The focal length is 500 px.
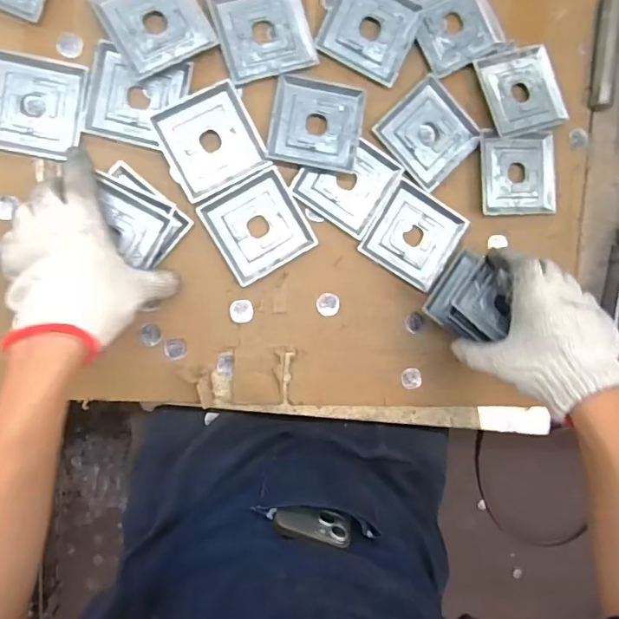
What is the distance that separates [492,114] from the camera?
0.529 m

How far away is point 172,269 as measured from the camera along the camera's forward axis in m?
0.495

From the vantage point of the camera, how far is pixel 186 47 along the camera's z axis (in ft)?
1.591

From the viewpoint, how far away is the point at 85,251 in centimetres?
40.3

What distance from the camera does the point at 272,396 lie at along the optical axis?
1.700ft

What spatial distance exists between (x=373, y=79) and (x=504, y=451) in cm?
104.8

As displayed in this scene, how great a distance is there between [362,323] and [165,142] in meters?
0.267

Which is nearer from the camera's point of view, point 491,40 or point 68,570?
point 491,40

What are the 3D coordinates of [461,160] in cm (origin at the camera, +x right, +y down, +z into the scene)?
(16.3, -15.9, 53.5)

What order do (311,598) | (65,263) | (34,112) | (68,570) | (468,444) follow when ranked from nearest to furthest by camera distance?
(311,598), (65,263), (34,112), (68,570), (468,444)

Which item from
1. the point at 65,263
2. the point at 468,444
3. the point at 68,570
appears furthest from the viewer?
the point at 468,444

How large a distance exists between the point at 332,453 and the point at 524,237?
32.0 centimetres

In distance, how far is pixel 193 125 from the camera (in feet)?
1.595

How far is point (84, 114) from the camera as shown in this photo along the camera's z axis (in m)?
0.478

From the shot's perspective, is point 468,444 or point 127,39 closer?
point 127,39

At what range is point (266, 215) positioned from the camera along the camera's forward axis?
507 millimetres

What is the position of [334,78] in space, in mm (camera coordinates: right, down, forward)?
(25, -237, 511)

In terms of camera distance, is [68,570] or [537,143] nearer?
[537,143]

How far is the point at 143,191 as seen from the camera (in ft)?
1.596

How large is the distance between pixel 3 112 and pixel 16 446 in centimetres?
31.7

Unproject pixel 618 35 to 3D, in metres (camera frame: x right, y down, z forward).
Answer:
(0.348, -0.308, 0.562)

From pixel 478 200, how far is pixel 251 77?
0.874 feet

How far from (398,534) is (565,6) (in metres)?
0.606
